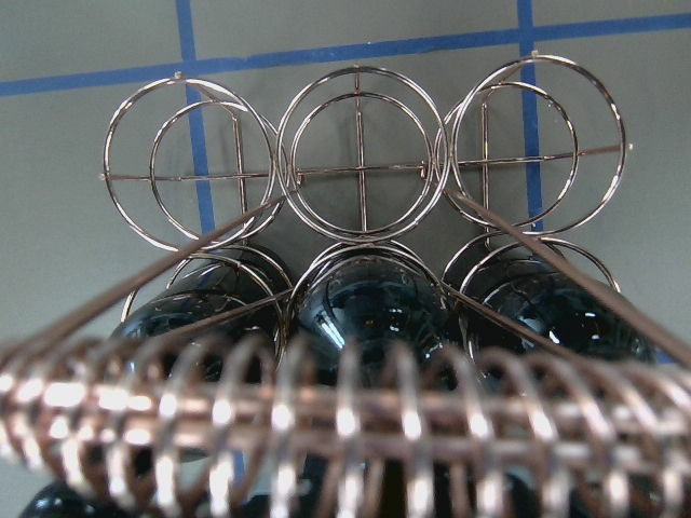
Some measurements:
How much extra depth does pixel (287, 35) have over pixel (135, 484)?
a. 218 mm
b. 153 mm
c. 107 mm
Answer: a
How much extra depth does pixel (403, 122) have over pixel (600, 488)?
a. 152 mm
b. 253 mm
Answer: b
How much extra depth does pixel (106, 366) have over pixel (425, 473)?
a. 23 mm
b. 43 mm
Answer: a
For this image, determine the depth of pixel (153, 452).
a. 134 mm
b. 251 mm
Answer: a
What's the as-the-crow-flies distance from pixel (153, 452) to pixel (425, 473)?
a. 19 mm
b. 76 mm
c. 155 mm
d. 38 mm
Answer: b
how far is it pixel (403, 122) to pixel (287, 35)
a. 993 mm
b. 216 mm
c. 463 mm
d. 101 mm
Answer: d
